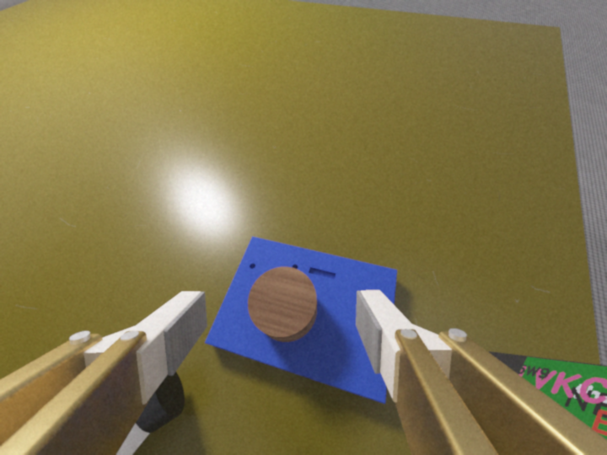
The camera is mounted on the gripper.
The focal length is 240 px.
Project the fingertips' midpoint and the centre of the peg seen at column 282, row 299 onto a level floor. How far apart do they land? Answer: 1.2 cm
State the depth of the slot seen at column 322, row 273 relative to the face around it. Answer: 0.3 cm
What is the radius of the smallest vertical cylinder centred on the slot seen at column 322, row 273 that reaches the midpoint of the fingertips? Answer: 4.2 cm
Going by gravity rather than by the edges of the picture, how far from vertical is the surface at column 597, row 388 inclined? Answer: 12°
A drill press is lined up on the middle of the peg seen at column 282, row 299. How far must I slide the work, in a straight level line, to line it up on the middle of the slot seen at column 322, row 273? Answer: 3.6 cm
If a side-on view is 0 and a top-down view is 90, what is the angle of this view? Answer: 59°
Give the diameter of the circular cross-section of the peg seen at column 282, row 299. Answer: 4.1 cm
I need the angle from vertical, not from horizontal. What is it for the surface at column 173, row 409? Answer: 0°
